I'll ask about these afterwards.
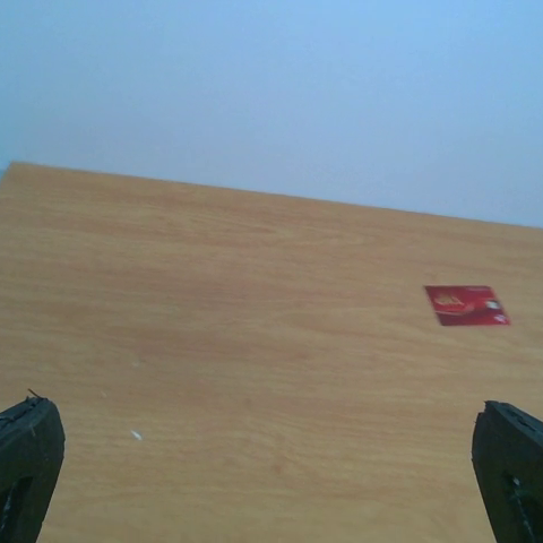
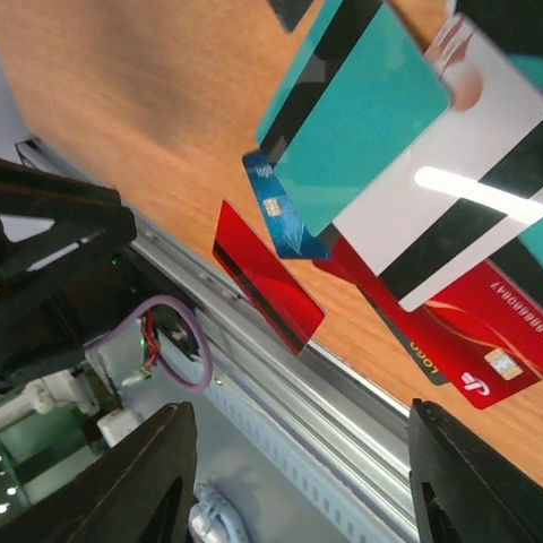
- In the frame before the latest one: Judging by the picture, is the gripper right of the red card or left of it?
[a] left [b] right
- a
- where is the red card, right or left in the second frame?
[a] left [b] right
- b
